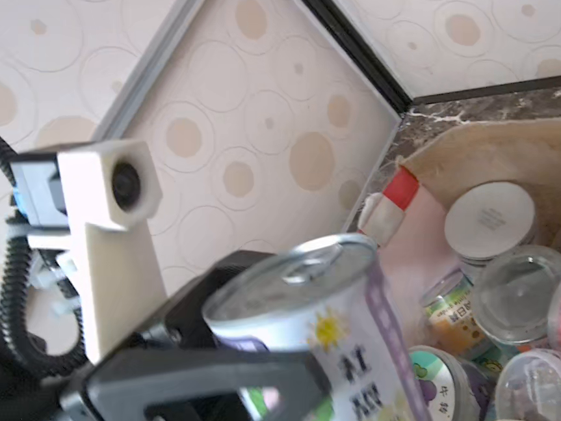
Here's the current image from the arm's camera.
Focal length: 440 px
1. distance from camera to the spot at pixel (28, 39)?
about 25.3 in
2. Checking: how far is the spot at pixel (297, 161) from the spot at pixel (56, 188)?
about 26.8 in
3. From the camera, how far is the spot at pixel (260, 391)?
about 6.0 in
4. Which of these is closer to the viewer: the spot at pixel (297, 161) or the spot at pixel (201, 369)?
the spot at pixel (201, 369)
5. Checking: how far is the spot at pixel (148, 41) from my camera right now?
about 28.1 in
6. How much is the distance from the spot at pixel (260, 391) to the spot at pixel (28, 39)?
about 25.3 in
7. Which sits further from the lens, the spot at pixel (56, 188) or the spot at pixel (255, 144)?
the spot at pixel (255, 144)
